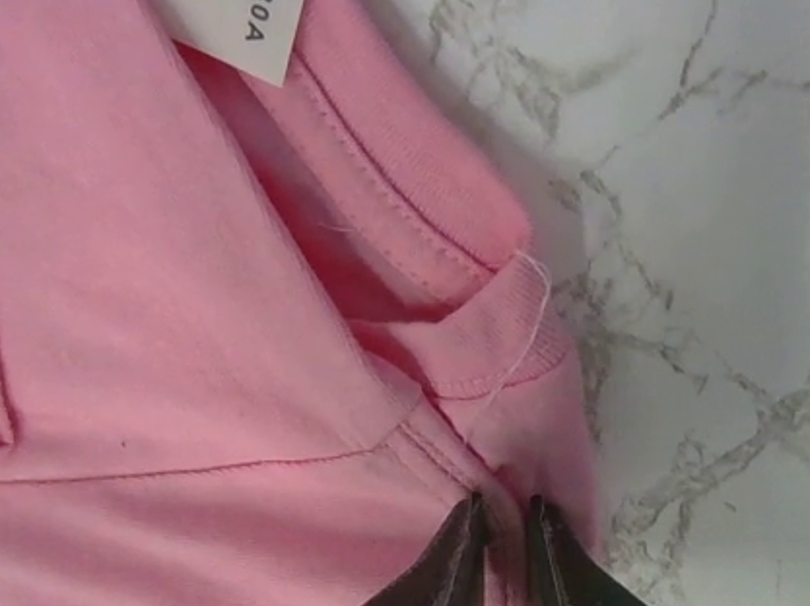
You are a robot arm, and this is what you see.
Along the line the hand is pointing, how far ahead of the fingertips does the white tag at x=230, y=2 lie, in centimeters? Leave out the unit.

4.2

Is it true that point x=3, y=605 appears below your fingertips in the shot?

yes

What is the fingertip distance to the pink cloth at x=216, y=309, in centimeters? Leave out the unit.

6.8

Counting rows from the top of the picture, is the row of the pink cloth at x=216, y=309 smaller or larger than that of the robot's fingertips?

smaller

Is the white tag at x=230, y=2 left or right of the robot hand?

left

